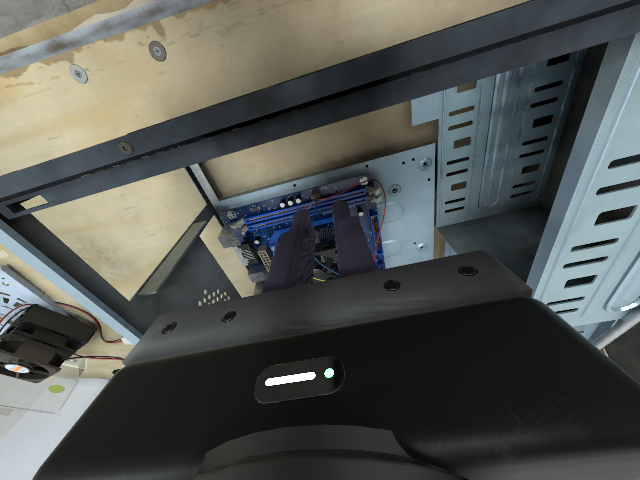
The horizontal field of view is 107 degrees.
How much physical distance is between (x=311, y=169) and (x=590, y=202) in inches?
8.36

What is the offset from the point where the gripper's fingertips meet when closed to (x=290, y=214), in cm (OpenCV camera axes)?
(-3.6, -1.2, 8.1)

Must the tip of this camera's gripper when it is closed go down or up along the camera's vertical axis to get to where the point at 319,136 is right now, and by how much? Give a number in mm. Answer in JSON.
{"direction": "up", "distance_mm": 90}

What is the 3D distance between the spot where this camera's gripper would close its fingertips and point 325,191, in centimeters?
8.0

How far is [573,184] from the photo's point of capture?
10.9cm

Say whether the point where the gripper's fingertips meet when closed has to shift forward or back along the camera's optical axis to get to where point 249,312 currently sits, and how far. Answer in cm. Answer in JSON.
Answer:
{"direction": "back", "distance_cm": 11.2}

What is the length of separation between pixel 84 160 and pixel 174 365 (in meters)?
0.079

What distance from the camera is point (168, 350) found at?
0.067 metres

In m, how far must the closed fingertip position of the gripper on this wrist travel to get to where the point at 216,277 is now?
0.139

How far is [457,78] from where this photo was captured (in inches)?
3.00

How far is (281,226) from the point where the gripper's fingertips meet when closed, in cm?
10.7

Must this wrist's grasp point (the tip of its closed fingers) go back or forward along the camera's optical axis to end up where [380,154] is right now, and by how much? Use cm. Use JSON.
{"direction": "forward", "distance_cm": 7.0}

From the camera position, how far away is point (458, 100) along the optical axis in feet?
0.710

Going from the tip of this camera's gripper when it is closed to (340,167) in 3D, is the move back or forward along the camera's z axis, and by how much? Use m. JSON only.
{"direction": "forward", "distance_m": 0.068}

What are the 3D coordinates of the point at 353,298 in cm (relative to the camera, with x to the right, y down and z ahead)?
(0.9, 1.7, 6.7)

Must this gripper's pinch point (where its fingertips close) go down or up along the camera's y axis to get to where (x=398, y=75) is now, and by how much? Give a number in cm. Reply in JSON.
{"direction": "up", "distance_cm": 3.8}

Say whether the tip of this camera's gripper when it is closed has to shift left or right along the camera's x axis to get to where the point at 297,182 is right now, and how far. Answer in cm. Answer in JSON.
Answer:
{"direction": "left", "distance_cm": 2.7}

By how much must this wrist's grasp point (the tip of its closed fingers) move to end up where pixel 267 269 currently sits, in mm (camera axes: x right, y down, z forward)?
(-70, 54, 119)

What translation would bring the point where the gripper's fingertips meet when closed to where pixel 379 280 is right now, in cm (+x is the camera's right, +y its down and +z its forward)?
(1.5, 2.8, -11.4)

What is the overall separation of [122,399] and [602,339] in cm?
29.1
